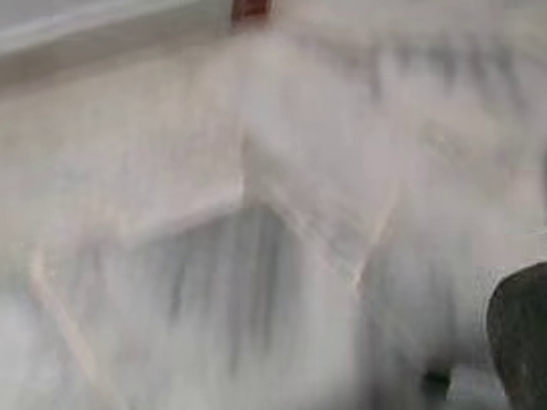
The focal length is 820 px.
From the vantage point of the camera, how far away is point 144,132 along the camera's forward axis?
1.11m

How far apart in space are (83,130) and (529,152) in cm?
61.2

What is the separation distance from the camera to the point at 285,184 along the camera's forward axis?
3.526 ft

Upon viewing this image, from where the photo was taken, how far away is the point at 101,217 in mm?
995

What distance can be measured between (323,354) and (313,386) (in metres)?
0.04

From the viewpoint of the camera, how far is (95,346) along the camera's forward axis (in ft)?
2.87

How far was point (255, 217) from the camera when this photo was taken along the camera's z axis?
1.03 meters

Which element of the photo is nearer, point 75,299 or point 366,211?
point 75,299

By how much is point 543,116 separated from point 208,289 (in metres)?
0.59

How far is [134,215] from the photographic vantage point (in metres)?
1.00

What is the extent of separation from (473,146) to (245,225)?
35.9 cm

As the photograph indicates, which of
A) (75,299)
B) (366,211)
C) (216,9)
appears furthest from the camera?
(216,9)

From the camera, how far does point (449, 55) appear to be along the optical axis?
4.284 feet

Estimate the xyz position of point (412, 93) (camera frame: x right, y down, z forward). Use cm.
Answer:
(19.7, -15.8, 123.5)

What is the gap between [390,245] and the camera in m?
1.03

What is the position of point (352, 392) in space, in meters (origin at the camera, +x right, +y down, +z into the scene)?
(0.083, 0.204, 0.888)

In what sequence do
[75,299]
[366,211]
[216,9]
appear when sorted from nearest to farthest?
[75,299] < [366,211] < [216,9]

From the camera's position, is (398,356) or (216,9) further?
(216,9)

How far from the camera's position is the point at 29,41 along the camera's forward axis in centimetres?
108.5

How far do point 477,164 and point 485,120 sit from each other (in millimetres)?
95

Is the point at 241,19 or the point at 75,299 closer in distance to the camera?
the point at 75,299

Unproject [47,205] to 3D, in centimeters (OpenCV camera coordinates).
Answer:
(-28.2, 0.1, 99.5)

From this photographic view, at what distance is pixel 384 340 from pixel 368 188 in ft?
0.76
